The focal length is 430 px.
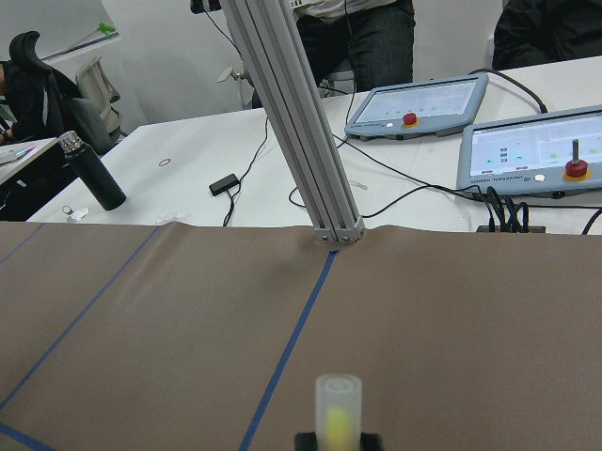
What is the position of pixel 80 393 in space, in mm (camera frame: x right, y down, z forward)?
(-295, 227, 579)

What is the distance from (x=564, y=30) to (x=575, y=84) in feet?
0.96

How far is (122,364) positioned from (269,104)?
0.40 metres

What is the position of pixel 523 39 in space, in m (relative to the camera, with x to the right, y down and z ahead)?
(0.608, -0.504, 1.183)

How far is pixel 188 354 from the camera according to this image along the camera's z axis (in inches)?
22.20

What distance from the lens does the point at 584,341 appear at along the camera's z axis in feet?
1.32

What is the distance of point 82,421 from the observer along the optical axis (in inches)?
21.24

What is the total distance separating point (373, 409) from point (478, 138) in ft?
1.97

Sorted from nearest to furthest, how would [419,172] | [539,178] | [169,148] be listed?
[539,178] → [419,172] → [169,148]

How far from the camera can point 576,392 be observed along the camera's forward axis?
1.224ft

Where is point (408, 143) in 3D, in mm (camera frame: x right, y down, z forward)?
(238, -179, 960)

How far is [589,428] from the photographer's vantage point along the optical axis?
0.35m

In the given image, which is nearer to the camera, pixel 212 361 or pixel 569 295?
pixel 569 295

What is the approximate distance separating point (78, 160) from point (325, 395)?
1.16 metres

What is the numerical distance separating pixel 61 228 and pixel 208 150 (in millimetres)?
477

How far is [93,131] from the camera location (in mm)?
2318

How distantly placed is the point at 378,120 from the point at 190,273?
587mm

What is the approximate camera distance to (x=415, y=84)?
43.29 inches

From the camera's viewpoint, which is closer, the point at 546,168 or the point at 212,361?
the point at 212,361

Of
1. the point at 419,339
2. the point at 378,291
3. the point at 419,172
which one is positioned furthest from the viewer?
the point at 419,172

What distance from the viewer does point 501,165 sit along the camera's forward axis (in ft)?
2.47

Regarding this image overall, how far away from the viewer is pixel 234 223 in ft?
3.15

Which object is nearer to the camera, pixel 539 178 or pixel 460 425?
pixel 460 425
